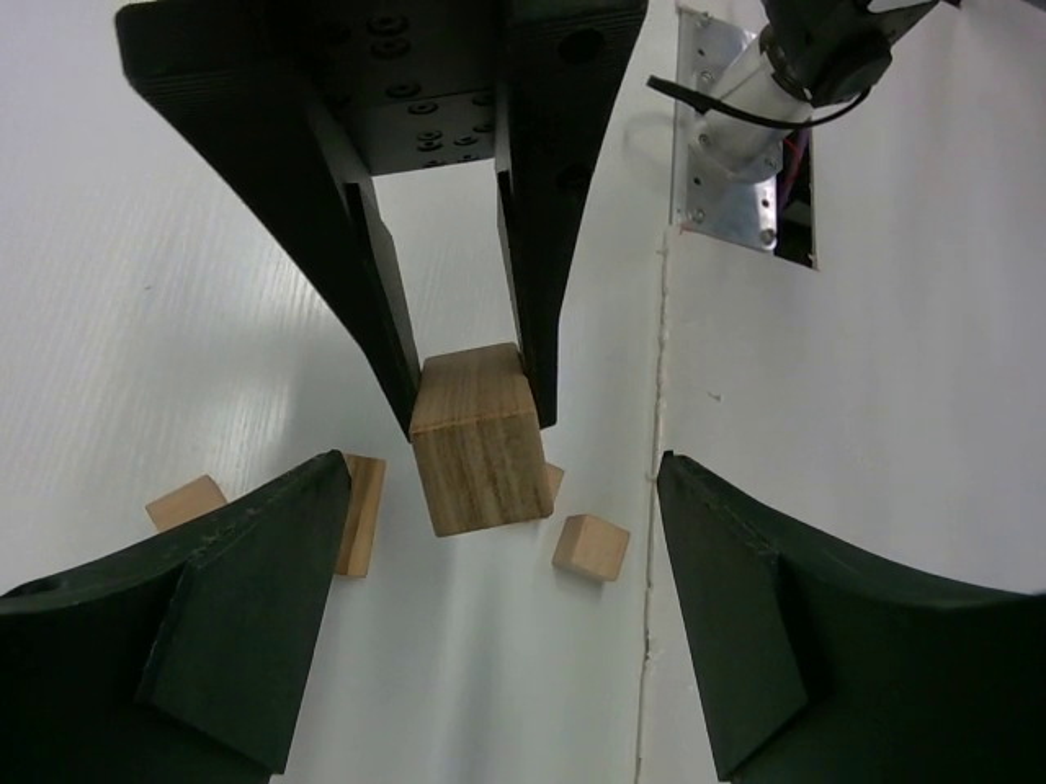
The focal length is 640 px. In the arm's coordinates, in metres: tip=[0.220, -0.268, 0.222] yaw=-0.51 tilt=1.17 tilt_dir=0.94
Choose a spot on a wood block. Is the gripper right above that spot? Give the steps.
Wood block: pixel (474, 425)
Going straight down, the gripper lands at: (496, 474)
Error right in the picture ≈ -0.007 m
Error up in the picture ≈ 0.010 m
Picture right, in the arm's axes = (cos(yaw), sin(yaw)) = (cos(-0.51), sin(-0.51)) = (0.873, -0.488)
Picture up, in the arm's axes = (-sin(yaw), cos(yaw)) = (0.488, 0.873)
Move = error right × picture right + error up × picture up = -0.007 × (0.873, -0.488) + 0.010 × (0.488, 0.873) = (-0.001, 0.012) m
Target = tip + move = (0.220, -0.268) + (-0.001, 0.012) = (0.219, -0.256) m
Length of the move = √((-0.001)² + 0.012²) = 0.012 m
Lined up (within 0.02 m)? 0.012 < 0.02, so yes
